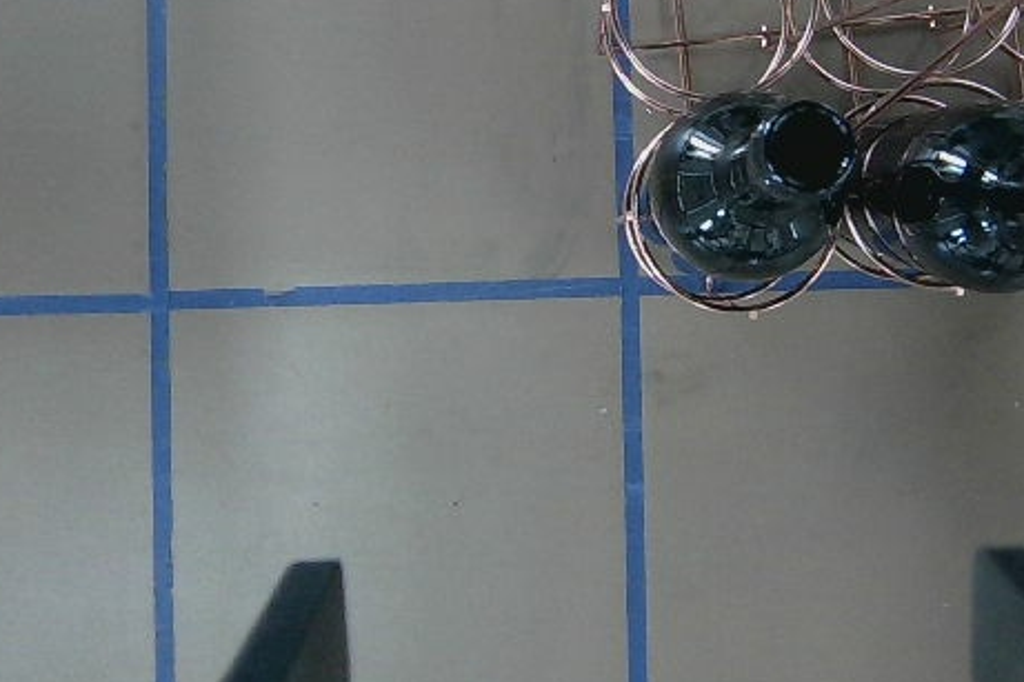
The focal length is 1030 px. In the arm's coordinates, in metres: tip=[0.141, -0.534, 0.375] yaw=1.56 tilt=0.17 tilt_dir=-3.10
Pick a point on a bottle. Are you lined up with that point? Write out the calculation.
Bottle: pixel (751, 174)
Spot straight below the gripper: (610, 365)
Gap right in the image ≈ 0.037 m
Gap up in the image ≈ 0.074 m
Image right, in the arm's axes = (cos(yaw), sin(yaw)) = (cos(1.56), sin(1.56)) = (0.011, 1.000)
Image up, in the arm's axes = (-sin(yaw), cos(yaw)) = (-1.000, 0.011)
Move = gap right · image right + gap up · image up = 0.037 · (0.011, 1.000) + 0.074 · (-1.000, 0.011) = (-0.074, 0.038) m
Target = tip + move = (0.141, -0.534) + (-0.074, 0.038) = (0.067, -0.496) m
Length of the move = √((-0.074)² + 0.038²) = 0.083 m
Lined up (within 0.02 m)? 0.083 ≥ 0.02, so no
